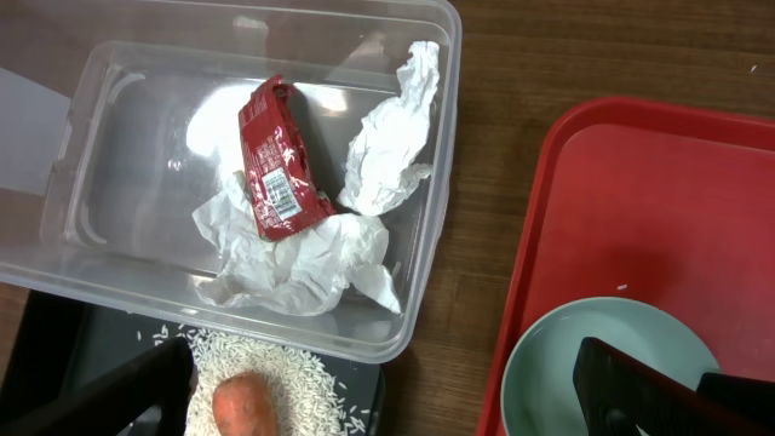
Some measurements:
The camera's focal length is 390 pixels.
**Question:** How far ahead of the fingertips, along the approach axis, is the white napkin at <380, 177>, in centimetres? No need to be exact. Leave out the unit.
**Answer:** 17

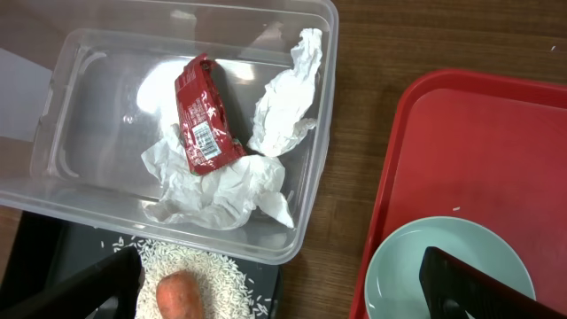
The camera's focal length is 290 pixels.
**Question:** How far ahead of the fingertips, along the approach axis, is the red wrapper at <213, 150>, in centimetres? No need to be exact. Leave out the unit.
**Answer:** 17

